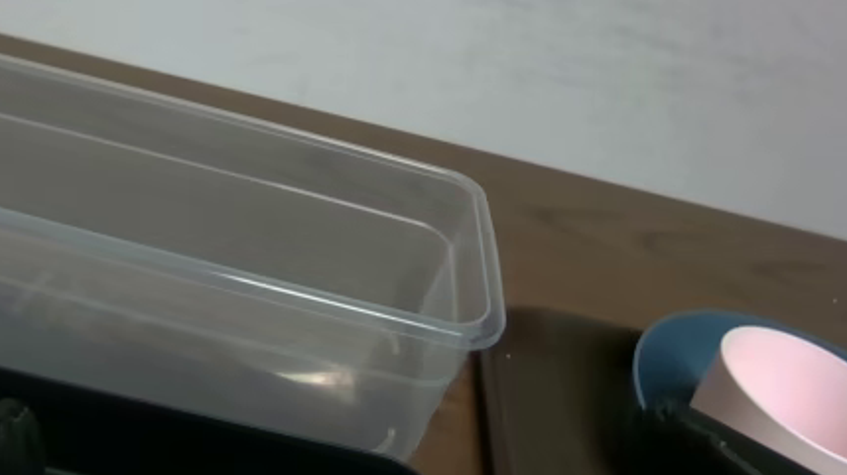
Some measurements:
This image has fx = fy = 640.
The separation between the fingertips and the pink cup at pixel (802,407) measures 279 millimetres.
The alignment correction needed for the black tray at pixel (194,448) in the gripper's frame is 53 millimetres to the left and 117 millimetres down.
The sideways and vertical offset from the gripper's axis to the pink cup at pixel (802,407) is 205 millimetres to the right and 127 millimetres down.
